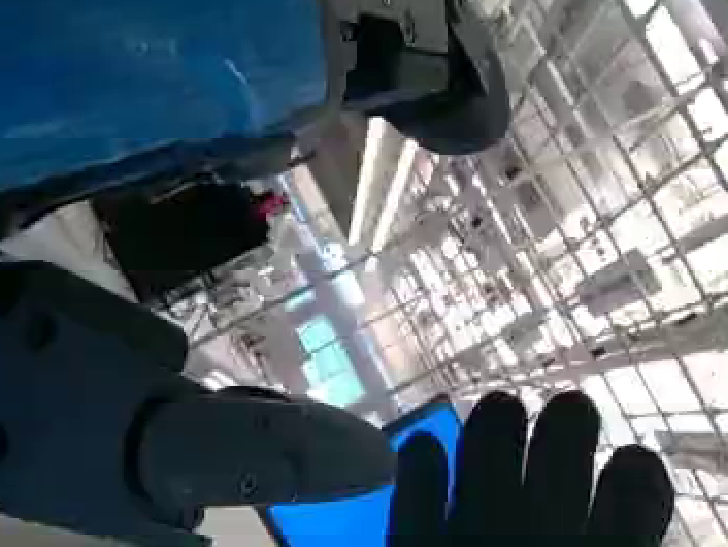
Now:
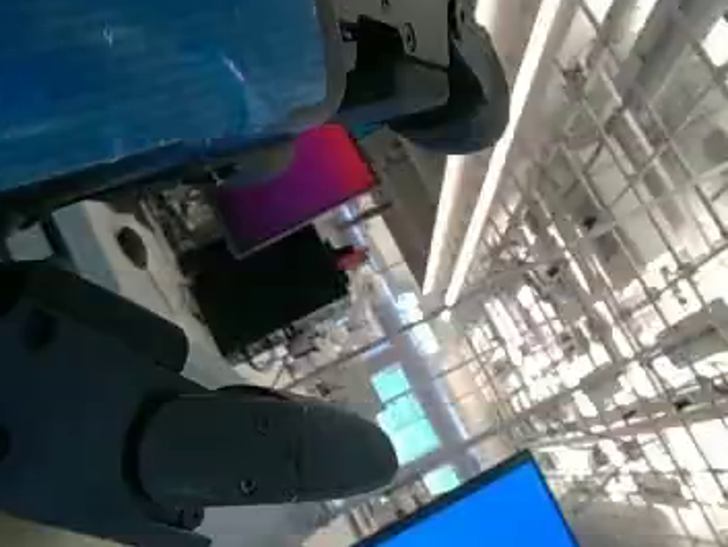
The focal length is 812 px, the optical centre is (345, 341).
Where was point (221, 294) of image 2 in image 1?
[137, 240]
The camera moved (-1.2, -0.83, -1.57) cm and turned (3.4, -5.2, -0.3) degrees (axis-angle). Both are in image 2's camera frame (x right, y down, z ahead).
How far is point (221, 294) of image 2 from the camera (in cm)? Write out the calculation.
Match in image 1: (137, 240)
Lens distortion: small
Without the rotation = (137, 240) rotated by (-3.4, 5.2, 0.3) degrees = (215, 289)
Parallax in x = 215 - 221 = -6 px, too small to triangulate
Depth: about 185.1 cm
